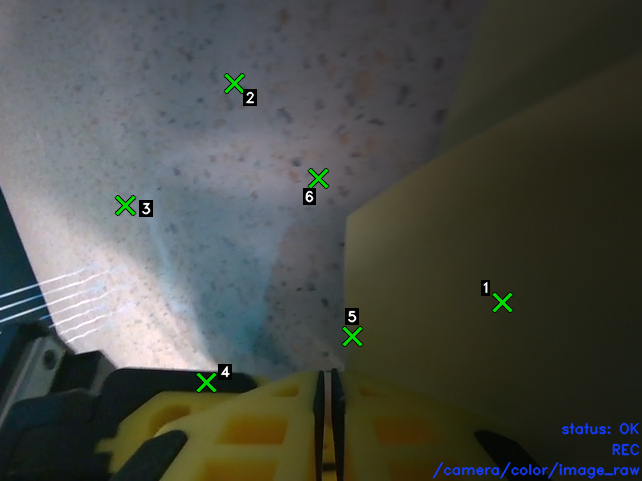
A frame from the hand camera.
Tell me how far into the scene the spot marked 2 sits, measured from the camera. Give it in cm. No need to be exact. Roughly 10 centimeters
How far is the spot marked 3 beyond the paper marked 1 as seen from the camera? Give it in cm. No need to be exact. Roughly 12 centimeters
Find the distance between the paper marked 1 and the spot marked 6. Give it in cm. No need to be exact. Roughly 5 centimeters
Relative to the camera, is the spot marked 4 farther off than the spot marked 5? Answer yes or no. Yes
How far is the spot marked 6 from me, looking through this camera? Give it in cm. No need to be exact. Roughly 9 centimeters
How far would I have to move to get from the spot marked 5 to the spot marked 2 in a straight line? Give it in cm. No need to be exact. Roughly 7 centimeters
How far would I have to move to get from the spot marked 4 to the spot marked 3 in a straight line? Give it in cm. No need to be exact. Roughly 11 centimeters
